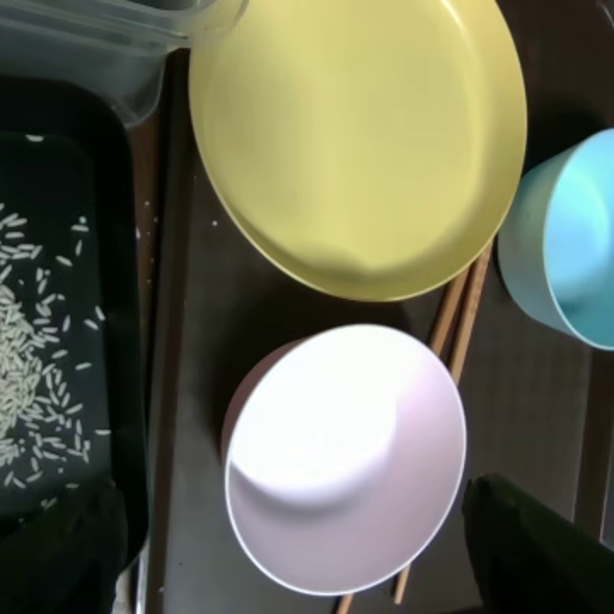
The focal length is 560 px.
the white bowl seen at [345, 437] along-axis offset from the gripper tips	16 centimeters
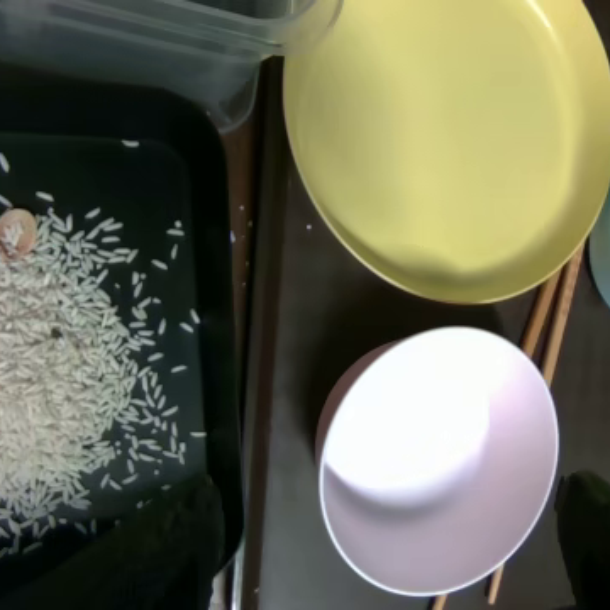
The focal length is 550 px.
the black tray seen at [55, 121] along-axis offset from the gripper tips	14 centimeters
